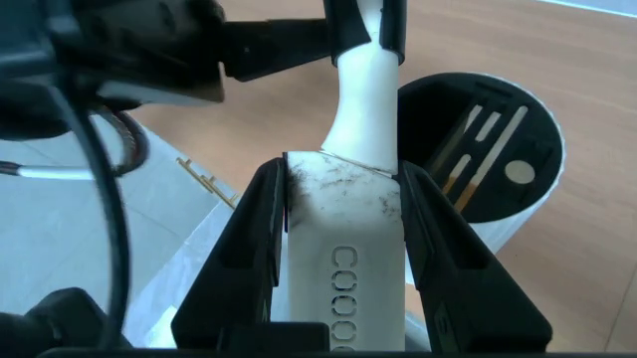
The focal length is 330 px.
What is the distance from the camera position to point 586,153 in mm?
443

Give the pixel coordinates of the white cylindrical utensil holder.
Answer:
(547,189)

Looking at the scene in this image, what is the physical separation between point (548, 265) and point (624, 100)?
11.76 inches

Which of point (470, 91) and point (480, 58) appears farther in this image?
point (480, 58)

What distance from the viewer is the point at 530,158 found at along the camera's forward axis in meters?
0.243

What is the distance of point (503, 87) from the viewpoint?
27.3cm

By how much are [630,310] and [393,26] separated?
16.40 inches

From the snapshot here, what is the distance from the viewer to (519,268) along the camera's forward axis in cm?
38.5

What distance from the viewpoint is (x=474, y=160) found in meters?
0.256

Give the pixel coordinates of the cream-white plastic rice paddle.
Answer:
[347, 229]

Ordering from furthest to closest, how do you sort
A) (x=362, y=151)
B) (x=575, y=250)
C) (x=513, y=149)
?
1. (x=575, y=250)
2. (x=513, y=149)
3. (x=362, y=151)

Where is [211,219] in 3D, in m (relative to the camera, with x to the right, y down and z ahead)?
(-0.523, 0.205, 1.615)

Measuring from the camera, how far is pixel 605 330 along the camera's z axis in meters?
0.337

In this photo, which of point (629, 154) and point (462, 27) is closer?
point (629, 154)

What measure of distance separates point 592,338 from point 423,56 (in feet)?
1.636

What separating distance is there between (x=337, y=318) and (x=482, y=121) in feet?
0.716

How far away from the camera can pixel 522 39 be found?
0.587m

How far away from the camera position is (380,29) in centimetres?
14.3

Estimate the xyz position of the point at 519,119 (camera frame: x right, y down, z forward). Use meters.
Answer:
(0.164, -0.047, 0.259)
